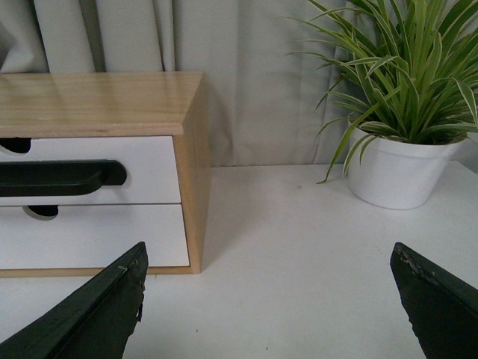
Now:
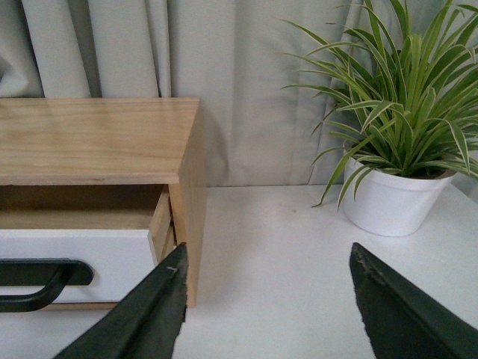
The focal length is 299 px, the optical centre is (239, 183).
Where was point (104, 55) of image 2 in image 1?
[108, 28]
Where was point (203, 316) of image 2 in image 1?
[209, 281]
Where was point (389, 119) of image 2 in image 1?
[394, 87]
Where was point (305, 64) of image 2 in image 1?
[309, 35]
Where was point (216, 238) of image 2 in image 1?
[221, 211]
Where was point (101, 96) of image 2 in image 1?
[106, 70]
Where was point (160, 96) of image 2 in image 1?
[164, 70]
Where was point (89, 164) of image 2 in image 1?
[93, 118]
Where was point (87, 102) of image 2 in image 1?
[92, 75]
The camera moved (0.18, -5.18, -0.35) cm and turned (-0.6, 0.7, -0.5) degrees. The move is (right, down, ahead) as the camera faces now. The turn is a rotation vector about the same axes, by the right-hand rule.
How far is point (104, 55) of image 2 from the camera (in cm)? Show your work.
In image 1: (108, 28)
Lens distortion: small
Corrected for the turn = (108, 28) rotated by (0.6, -0.7, 0.5) degrees = (104, 22)
Disparity in y = 22 - 55 = -33 px
Pixels from centre = 22 - 183 = -161 px
Depth = (focal length * move down - pixels from centre * move ahead) / disparity = (299 * (-5.18) - (-161) * (-0.35)) / (-33) = (-1548.82 - 56.35) / (-33) = -1605.17 / (-33) = 48.6 cm
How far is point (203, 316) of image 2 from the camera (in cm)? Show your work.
In image 1: (209, 281)
Lens distortion: small
Corrected for the turn = (209, 281) rotated by (0.6, -0.7, 0.5) degrees = (205, 277)
Disparity in y = 277 - 316 = -39 px
Pixels from centre = 277 - 183 = 94 px
Depth = (focal length * move down - pixels from centre * move ahead) / disparity = (299 * (-5.18) - 94 * (-0.35)) / (-39) = (-1548.82 - (-32.9)) / (-39) = -1515.92 / (-39) = 38.9 cm
